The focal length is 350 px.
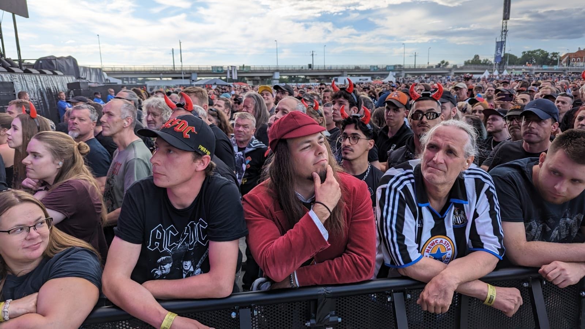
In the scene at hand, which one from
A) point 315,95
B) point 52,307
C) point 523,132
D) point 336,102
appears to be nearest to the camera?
point 52,307

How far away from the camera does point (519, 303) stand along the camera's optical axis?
6.79 ft

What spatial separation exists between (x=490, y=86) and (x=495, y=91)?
10.3 ft

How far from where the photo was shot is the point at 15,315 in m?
1.67

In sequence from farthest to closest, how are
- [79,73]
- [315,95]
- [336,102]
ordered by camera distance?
[79,73], [315,95], [336,102]

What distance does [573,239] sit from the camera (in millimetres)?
2412

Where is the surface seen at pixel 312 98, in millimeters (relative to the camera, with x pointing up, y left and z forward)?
(1683, -496, 8852)

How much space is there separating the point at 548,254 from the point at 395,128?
2.94m

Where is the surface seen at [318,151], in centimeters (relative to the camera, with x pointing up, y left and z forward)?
(7, -15, 206)

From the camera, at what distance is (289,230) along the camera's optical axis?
1.85 m

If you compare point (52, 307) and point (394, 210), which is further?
point (394, 210)

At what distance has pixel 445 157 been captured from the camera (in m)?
2.18

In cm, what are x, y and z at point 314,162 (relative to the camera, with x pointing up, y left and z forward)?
(1, -13, 204)

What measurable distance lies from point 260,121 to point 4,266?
177 inches

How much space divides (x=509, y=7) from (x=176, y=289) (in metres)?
87.3

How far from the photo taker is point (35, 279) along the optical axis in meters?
1.88

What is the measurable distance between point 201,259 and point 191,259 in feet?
0.20

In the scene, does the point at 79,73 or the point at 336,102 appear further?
the point at 79,73

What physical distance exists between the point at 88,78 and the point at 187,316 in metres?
31.4

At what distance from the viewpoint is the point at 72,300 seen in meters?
1.70

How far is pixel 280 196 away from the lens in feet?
6.85

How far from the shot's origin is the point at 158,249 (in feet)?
6.61

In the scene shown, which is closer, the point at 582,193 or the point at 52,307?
the point at 52,307
